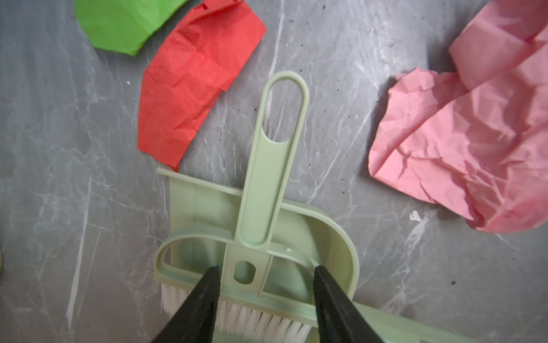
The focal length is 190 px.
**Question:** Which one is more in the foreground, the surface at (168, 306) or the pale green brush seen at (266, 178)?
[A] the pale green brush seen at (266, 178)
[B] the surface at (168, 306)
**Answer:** A

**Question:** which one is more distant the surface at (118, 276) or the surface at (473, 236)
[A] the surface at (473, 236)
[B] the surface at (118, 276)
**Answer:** B

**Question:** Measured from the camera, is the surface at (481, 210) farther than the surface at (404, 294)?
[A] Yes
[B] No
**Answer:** B

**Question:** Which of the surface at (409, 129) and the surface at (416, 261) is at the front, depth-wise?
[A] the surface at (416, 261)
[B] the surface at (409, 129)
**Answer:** B

